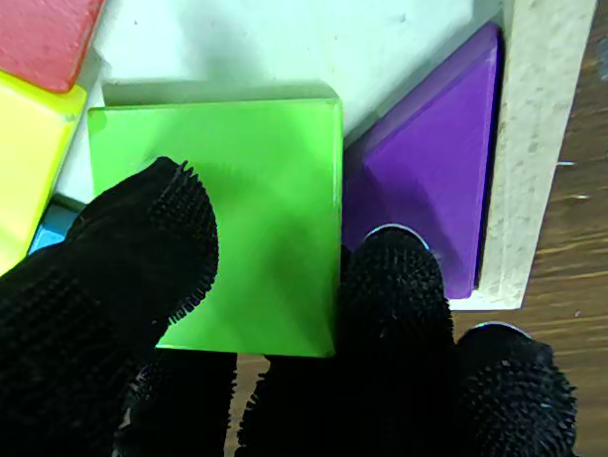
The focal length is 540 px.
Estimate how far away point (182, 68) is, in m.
0.10
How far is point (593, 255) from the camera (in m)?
0.13
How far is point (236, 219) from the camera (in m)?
0.11
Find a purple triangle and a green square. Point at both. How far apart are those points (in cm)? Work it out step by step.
Purple triangle: pixel (428, 164), depth ≈ 9.7 cm
Green square: pixel (239, 204), depth ≈ 10.8 cm
Offset in the image plane ≈ 3.5 cm
Depth offset = 10.8 - 9.7 = 1.1 cm
Total distance = sqrt(offset in the image plane^2 + depth offset^2) = sqrt(3.5^2 + 1.1^2) = 3.7 cm
